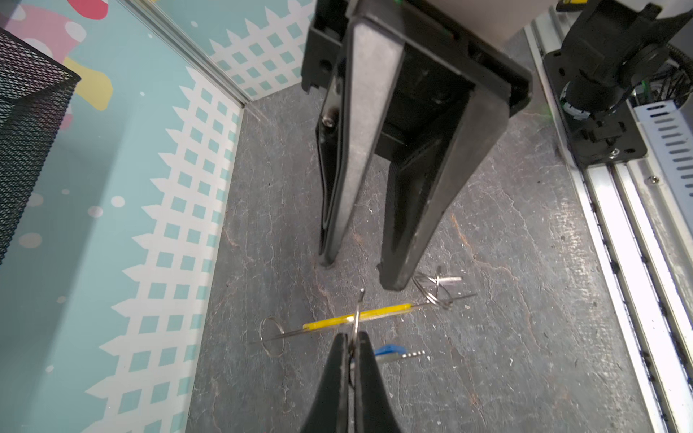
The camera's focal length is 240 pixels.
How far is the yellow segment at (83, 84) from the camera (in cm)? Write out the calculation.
Physical size ~ 5.5 cm
Opposite edges: (77, 94), (95, 70)
Size in pixels = sqrt((95 - 77)**2 + (94 - 70)**2) = 30 px
Distance = focal length * physical size / size in pixels = 240 * 5.5 / 30 = 44.0 cm
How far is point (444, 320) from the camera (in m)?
0.357
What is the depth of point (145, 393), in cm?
46.7
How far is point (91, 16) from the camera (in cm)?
46.1
